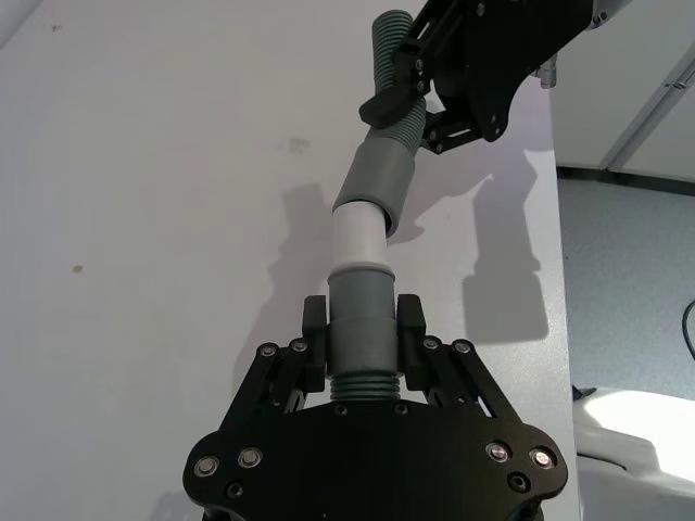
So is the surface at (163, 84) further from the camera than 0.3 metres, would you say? yes
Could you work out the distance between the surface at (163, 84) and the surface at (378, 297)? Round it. 0.31 metres
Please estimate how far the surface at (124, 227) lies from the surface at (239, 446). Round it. 0.23 metres
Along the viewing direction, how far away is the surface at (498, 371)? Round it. 0.24 metres
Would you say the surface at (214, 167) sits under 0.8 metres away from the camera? yes
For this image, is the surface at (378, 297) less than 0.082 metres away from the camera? no
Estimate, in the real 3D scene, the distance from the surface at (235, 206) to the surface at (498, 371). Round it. 0.21 metres
